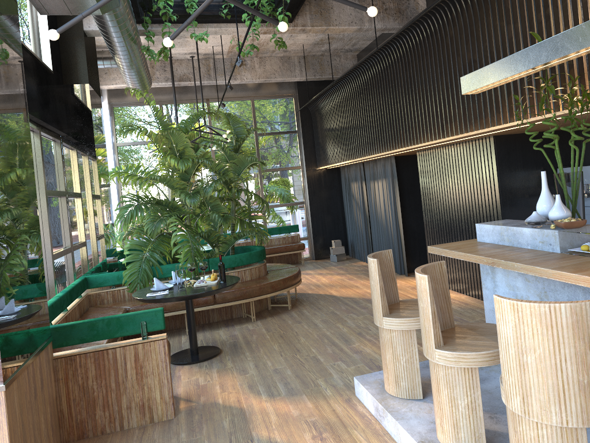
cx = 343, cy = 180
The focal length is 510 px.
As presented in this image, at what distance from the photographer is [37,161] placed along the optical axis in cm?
545

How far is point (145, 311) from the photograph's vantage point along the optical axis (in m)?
3.94

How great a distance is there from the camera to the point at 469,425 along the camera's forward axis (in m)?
2.73

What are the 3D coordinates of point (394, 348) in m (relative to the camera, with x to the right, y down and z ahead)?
(0.36, 1.16, 3.53)

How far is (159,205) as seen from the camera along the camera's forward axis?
7.29 m

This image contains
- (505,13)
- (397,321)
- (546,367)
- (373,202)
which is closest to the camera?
(546,367)

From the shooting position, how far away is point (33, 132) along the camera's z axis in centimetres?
545

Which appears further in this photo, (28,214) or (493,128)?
(493,128)

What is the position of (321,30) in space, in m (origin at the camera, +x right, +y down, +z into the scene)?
(-0.33, -2.25, 7.69)

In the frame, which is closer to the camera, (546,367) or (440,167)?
(546,367)

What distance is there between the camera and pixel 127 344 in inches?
152

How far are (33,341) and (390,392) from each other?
7.88 feet

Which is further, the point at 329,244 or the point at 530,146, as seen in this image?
the point at 329,244

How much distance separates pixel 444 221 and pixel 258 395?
387 cm

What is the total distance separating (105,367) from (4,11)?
8.52 feet

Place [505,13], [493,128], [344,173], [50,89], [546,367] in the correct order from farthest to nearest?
[344,173] > [50,89] > [493,128] > [505,13] > [546,367]

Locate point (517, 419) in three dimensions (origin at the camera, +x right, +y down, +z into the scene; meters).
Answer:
(0.73, 1.00, 2.15)

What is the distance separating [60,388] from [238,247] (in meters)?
4.36

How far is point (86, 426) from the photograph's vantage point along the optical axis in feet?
12.3

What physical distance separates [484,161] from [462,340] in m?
3.58

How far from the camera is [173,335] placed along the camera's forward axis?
6.37 m

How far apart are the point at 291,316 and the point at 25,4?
469 centimetres

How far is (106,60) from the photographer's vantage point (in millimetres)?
8806
